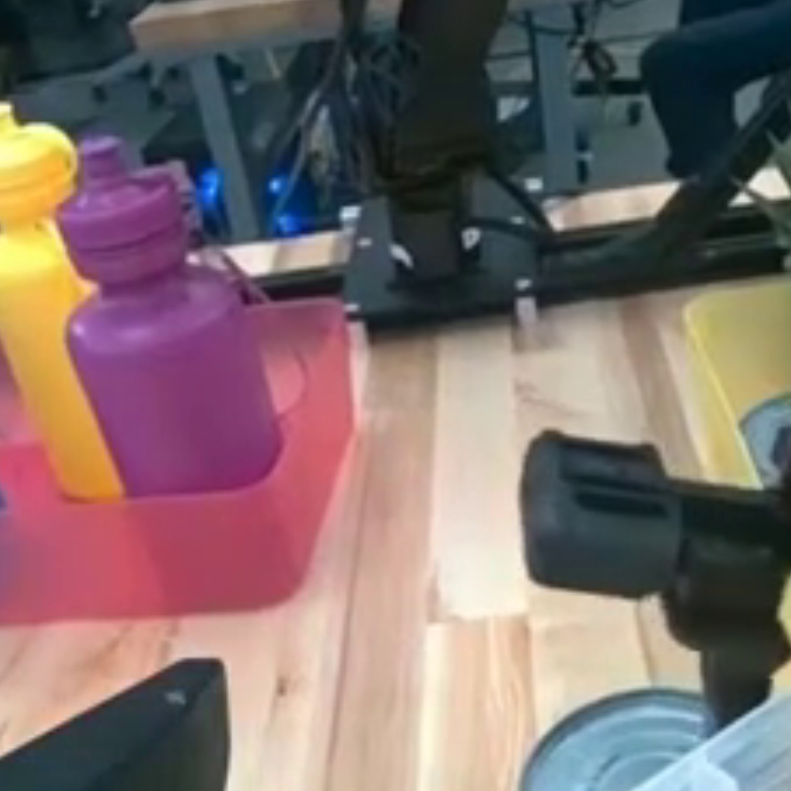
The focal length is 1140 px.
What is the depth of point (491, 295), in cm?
70.2
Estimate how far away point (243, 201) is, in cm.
204.6
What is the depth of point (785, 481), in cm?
27.6
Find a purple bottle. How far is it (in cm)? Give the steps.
Location: (169, 358)
Edge pixels: (100, 141), (208, 489)
Size in the image = √((208 - 100)² + (489 - 141)²) = 364 px
True size ≈ 14.2 cm
Distance from the camera = focal length × true size / size in the image = 1140 × 14.2 / 364 = 44.5 cm
